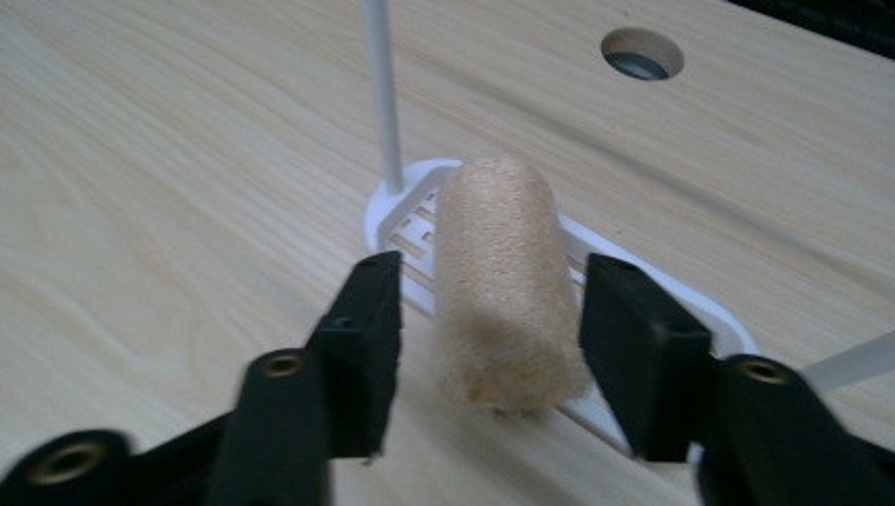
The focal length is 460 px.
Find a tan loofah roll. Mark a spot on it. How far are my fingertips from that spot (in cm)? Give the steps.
Where the fingertips would meet: pixel (482, 288), depth: about 11.2 cm
Tan loofah roll: pixel (513, 370), depth: about 13.7 cm
Forward = object depth - fingertip depth = 13.7 - 11.2 = 2.5 cm
Right of the fingertips: about 1.1 cm
Down from the fingertips: about 2.6 cm
Straight-line distance = sqrt(forward^2 + right^2 + down^2) = sqrt(2.5^2 + 1.1^2 + 2.6^2) = 3.8 cm
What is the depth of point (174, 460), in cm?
6.2
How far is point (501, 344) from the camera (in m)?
0.136
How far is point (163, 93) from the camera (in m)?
0.246
